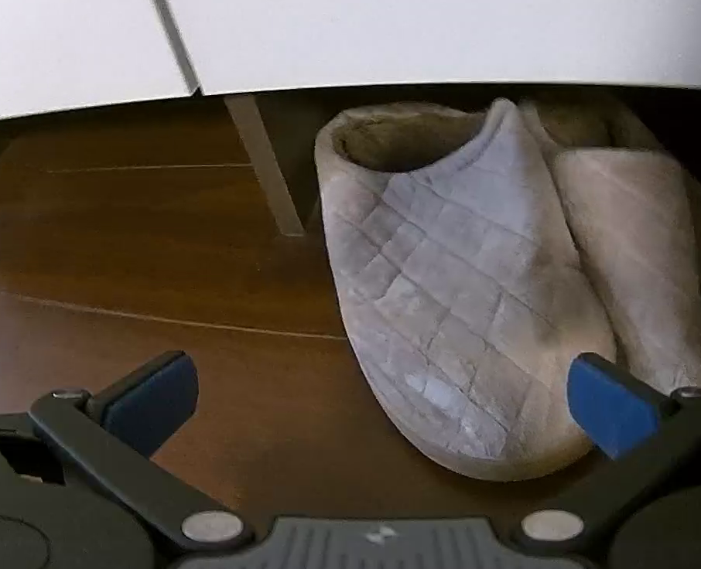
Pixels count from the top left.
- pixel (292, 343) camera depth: 11.6 in
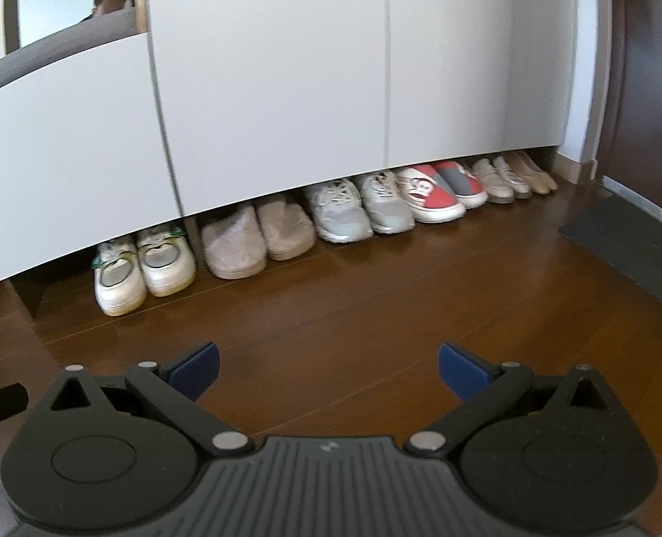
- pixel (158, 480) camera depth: 1.7 in
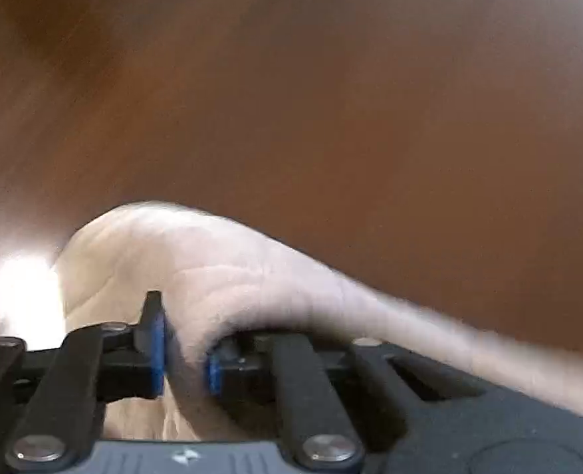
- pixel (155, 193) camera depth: 9.5 in
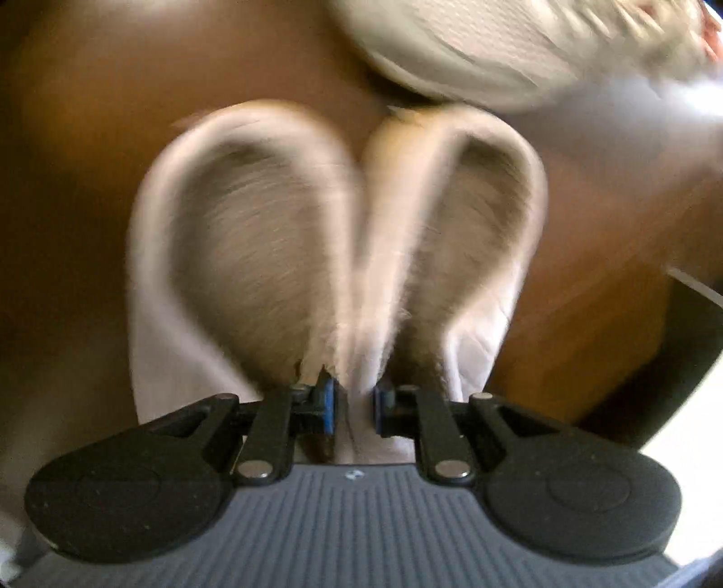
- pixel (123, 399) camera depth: 5.2 in
